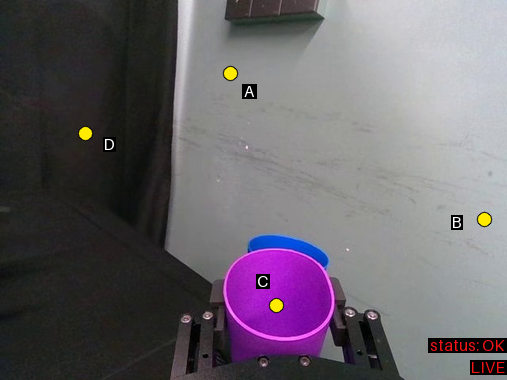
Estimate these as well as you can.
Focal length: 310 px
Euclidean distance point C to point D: 79 cm
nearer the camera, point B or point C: point C
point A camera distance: 83 cm
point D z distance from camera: 80 cm
